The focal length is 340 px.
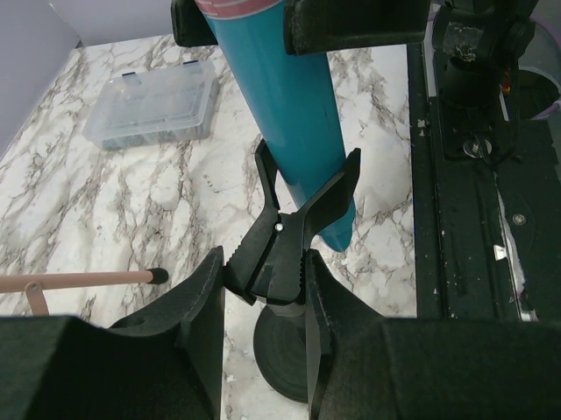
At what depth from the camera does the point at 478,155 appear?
0.394 m

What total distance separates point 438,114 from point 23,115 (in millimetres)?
764

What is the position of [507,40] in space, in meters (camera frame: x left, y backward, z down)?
(-0.216, -0.328, -0.168)

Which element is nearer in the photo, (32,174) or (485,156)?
(485,156)

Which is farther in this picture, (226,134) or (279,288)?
(226,134)

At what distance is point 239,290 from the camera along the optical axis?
130 mm

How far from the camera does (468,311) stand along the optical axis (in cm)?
32.0

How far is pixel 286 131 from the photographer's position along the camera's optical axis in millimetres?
134

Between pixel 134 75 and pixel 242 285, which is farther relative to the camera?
pixel 134 75

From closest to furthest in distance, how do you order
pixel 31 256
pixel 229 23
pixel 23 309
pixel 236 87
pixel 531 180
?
pixel 229 23
pixel 531 180
pixel 23 309
pixel 31 256
pixel 236 87

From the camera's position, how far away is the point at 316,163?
0.490ft

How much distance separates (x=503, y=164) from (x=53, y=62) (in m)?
0.885

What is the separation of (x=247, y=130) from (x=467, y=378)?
507 mm

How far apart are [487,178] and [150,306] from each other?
39.9 centimetres

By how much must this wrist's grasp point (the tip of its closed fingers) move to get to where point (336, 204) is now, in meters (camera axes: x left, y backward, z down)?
(-0.031, -0.008, -0.023)

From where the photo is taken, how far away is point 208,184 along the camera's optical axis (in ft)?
1.564

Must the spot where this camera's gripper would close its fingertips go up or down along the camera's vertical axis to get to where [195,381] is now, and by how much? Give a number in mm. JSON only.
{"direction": "down", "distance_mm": 24}

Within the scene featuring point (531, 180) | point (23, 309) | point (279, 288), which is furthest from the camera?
point (23, 309)

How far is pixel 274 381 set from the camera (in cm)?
32.2

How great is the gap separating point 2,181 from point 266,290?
674 mm

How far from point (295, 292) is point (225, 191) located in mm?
353

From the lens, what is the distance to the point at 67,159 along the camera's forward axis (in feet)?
1.898

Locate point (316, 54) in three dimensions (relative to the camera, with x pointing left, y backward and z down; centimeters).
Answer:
(-1.1, -11.6, -5.4)

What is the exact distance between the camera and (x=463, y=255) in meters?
0.348

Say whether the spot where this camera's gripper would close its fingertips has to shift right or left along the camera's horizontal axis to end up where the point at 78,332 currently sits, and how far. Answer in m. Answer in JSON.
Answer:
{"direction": "left", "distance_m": 0.017}

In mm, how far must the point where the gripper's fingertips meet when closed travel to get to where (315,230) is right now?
24

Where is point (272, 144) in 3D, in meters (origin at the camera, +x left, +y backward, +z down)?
(0.005, -0.144, -0.029)
